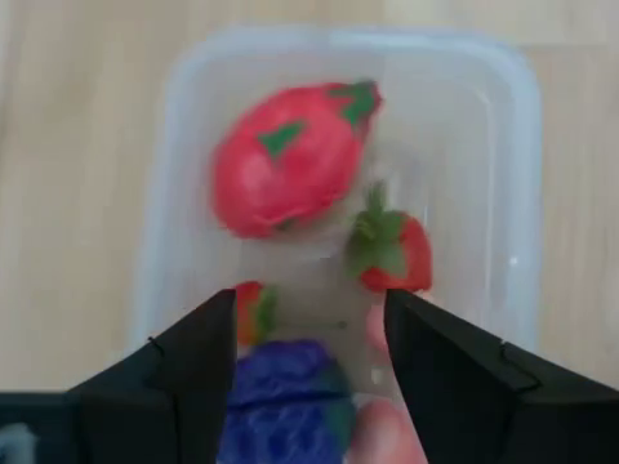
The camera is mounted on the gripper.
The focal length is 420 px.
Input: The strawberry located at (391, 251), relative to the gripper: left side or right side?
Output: right
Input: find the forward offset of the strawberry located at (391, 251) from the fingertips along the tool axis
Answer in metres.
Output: 0.039
